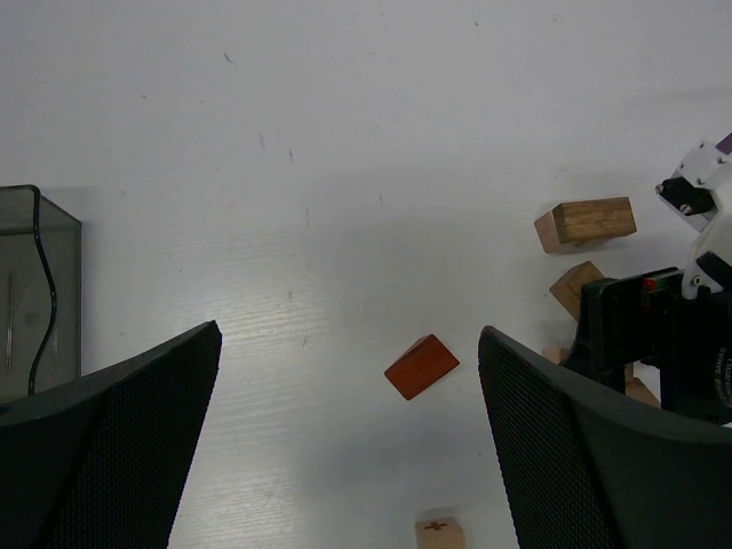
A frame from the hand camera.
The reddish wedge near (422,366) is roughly 1.2 in across.
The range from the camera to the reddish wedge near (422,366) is 13.3 in.
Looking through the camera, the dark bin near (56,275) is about 13.2 in away.
